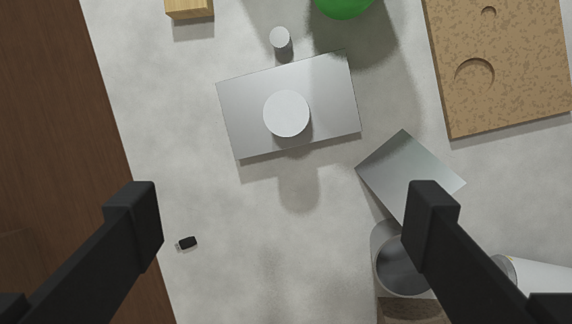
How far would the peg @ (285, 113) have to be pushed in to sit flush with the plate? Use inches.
1.6
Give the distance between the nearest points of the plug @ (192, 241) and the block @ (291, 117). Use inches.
4.3
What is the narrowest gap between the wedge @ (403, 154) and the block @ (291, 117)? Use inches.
1.1
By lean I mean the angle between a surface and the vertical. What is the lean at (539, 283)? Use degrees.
54
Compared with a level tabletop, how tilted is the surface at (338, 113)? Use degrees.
0
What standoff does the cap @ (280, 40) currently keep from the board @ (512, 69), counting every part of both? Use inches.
5.2
